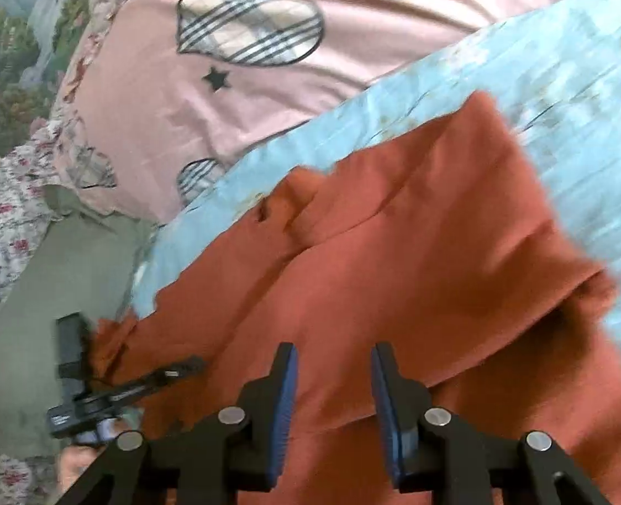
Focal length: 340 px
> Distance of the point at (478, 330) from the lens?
I'd say 6.4 inches.
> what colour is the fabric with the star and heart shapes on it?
pale pink
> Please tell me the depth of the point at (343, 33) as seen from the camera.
Depth: 13.7 inches.
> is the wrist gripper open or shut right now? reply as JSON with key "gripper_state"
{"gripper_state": "open"}
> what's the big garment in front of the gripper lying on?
It's lying on a light blue patterned sheet.
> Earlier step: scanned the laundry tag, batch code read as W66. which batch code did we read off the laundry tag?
The laundry tag's batch code was W66.
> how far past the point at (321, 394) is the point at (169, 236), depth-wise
The point at (169, 236) sits 15.3 inches further back.
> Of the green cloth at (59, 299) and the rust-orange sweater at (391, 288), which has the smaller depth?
The rust-orange sweater.
